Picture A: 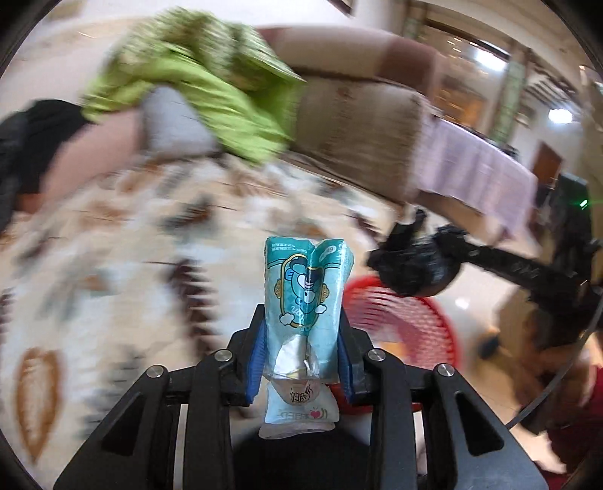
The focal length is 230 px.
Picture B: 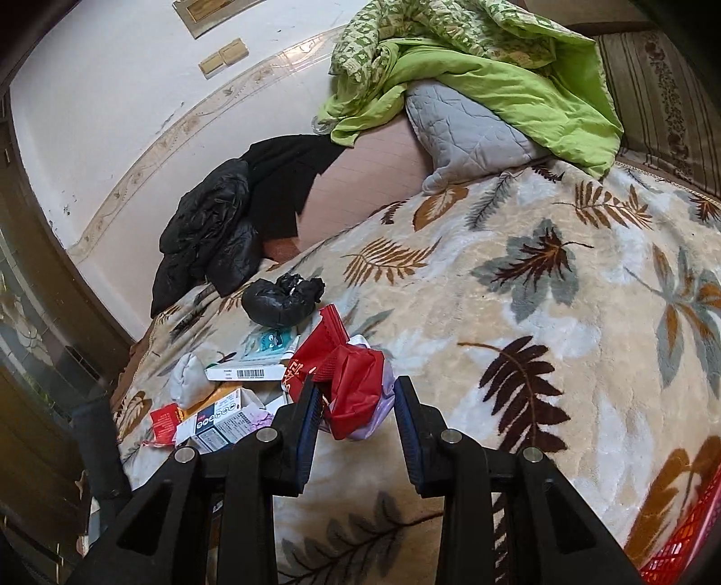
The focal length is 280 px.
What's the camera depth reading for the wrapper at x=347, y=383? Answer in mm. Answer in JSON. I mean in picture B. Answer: {"value_mm": 114}
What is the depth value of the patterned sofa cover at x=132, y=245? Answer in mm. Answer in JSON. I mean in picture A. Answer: {"value_mm": 299}
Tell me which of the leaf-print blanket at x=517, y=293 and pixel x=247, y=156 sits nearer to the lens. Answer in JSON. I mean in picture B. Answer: {"value": "leaf-print blanket at x=517, y=293"}
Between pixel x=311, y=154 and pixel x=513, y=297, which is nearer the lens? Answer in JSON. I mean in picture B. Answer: {"value": "pixel x=513, y=297"}
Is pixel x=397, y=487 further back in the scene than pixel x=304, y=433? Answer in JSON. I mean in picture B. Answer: {"value": true}
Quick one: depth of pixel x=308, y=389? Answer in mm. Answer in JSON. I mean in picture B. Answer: {"value_mm": 105}
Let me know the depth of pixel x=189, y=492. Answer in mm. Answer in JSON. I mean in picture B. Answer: {"value_mm": 48}
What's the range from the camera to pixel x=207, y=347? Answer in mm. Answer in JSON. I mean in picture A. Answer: {"value_mm": 213}
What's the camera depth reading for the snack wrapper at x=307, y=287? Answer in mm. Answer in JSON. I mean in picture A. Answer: {"value_mm": 107}
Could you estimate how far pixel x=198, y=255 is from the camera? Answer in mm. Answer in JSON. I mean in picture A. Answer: {"value_mm": 311}
